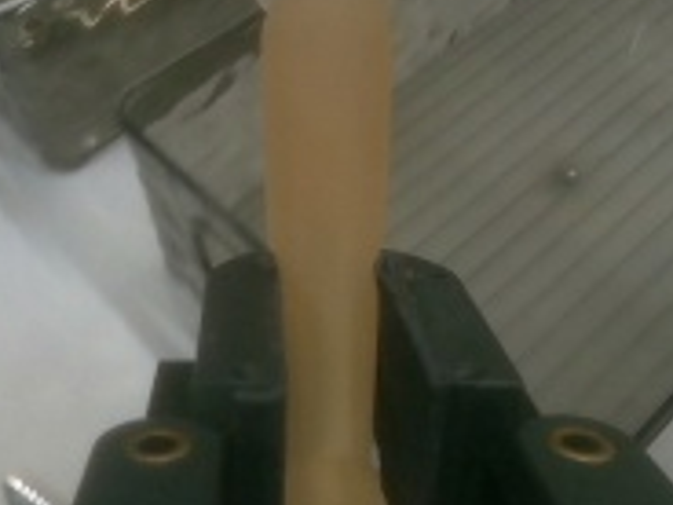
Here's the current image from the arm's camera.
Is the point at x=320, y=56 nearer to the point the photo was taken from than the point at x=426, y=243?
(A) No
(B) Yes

(B)

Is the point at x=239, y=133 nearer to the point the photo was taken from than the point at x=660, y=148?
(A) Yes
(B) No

(A)

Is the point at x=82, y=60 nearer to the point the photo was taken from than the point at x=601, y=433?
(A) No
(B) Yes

(A)

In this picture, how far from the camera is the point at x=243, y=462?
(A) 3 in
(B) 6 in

(A)

